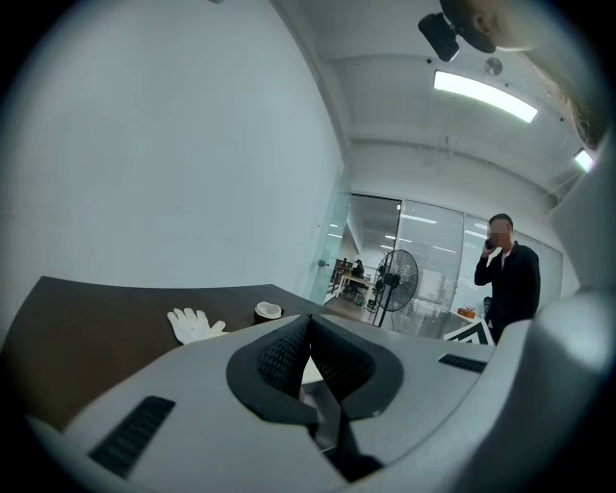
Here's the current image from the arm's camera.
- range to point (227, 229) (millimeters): 696
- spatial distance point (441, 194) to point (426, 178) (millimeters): 408
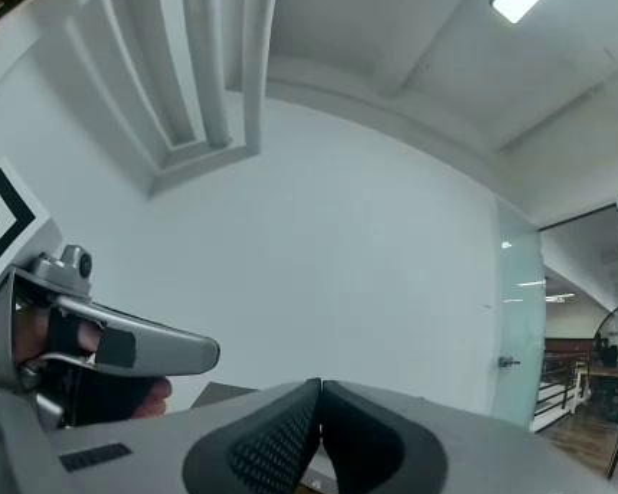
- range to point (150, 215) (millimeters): 1047
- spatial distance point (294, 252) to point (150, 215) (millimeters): 817
